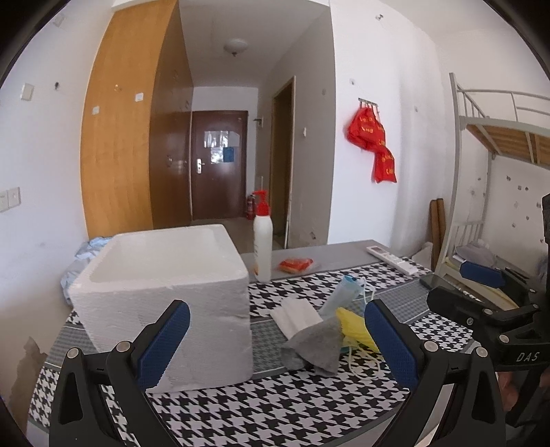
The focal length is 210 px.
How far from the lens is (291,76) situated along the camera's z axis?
6.075ft

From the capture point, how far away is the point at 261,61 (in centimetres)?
215.5

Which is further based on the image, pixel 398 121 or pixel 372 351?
pixel 398 121

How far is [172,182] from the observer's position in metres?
1.93

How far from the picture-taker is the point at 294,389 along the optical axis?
217 millimetres

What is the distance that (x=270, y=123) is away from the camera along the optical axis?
2.73 meters

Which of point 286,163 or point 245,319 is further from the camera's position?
point 286,163

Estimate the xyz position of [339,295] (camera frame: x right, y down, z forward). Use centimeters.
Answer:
(10.1, 9.0, 32.0)

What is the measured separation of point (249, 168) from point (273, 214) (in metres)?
1.29

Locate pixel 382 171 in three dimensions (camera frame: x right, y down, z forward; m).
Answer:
(0.820, -0.528, 1.430)

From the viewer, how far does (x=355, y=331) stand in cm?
24.7

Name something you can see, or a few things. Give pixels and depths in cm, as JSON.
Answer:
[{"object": "foam box", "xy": [165, 295], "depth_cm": 15.0}, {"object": "table", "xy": [343, 249], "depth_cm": 66.0}]

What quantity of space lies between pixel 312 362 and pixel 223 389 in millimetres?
119

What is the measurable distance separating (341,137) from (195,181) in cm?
291.6

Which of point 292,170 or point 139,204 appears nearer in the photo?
point 139,204

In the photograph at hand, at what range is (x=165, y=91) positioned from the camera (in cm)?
124.6

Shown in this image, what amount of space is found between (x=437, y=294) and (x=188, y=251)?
1.017 ft

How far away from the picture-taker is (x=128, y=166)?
3.551 ft
